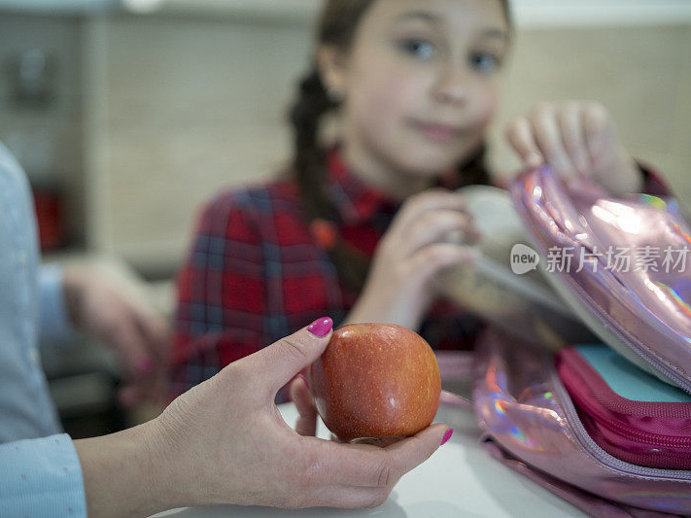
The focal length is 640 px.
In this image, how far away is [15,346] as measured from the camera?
0.38 m

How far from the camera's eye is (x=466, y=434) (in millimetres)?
361

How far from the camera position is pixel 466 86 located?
1.29 ft

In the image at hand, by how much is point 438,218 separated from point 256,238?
270 mm

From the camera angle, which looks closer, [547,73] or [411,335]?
[411,335]

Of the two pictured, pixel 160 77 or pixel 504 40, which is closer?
pixel 504 40

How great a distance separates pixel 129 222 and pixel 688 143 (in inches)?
48.8

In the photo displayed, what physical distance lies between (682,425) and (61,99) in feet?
4.36

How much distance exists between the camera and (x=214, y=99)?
150 centimetres

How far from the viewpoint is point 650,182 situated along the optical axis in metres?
0.43

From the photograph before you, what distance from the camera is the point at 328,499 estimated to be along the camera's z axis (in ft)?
0.94

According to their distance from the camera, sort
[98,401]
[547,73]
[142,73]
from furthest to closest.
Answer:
[142,73] → [98,401] → [547,73]

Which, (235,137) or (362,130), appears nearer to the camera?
(362,130)

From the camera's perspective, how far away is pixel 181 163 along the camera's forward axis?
1490 mm

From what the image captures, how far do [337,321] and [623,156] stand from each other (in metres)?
0.26

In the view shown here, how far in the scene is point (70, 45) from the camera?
4.31 ft

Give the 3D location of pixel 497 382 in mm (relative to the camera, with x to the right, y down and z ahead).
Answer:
(88, 71, 374)

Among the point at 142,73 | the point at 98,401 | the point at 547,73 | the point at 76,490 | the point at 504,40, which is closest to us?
the point at 76,490

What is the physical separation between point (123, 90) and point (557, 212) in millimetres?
1243

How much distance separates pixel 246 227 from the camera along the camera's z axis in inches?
26.7

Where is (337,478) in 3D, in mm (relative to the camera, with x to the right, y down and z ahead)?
(-3, 96, 280)

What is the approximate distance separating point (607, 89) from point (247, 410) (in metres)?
0.33

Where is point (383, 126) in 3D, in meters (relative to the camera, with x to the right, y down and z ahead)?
(0.03, -0.10, 0.49)
